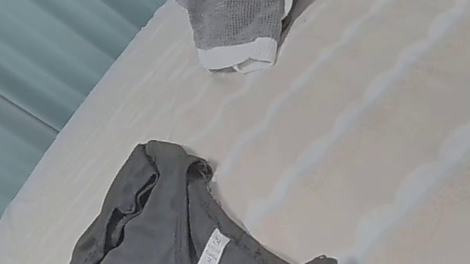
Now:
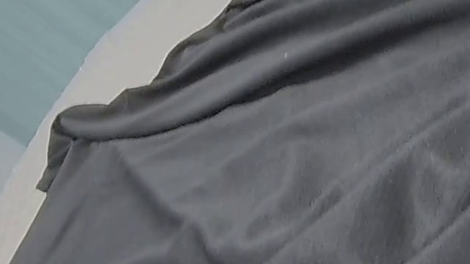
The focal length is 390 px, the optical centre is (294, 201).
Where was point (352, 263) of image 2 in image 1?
out of view
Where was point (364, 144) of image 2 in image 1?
out of view
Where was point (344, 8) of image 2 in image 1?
out of view
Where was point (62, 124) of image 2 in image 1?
out of view
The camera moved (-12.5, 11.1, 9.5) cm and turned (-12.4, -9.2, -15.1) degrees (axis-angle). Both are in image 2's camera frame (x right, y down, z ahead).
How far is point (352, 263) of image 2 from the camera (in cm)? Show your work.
In image 1: out of view, so can't triangulate
Depth by eye: about 13.0 cm
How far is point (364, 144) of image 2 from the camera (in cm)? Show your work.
In image 1: out of view, so can't triangulate
Depth by eye: about 15.7 cm
